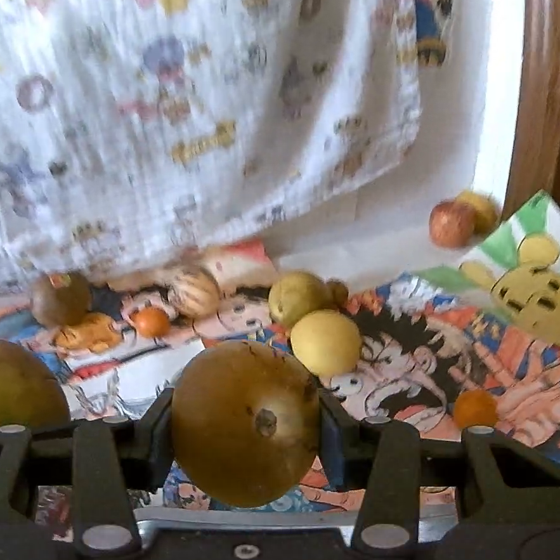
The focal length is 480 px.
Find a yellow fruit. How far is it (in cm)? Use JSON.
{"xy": [243, 403], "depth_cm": 11.6}
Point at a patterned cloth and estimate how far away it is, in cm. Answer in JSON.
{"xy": [4, 65], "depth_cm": 35.3}
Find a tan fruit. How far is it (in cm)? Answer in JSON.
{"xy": [0, 385], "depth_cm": 18.1}
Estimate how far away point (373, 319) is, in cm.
47.7
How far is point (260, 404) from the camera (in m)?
0.117
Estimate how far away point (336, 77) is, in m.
0.486
